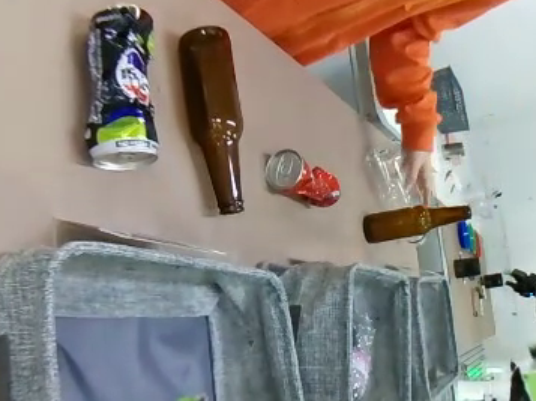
If this photo were flipped left to right, would the black can @ (x=122, y=135) appear to the right or left of the crushed red can @ (x=289, y=176)? Answer: right
Which half of the picture (left or right) would you mask so that the black can @ (x=122, y=135) disappears? Answer: left
Which side of the crushed red can @ (x=289, y=176), left or right from the camera's view, is nearer to the brown bottle @ (x=206, y=53) for a hand to reach in? Answer: left
If a sensor reports each object's distance from the lens in meters, which reading would be higher, the crushed red can @ (x=289, y=176) or the black can @ (x=122, y=135)? Answer: the crushed red can
To get the crushed red can @ (x=289, y=176) sharp after focusing on the black can @ (x=122, y=135), would the focus have to move farther out? Answer: yes
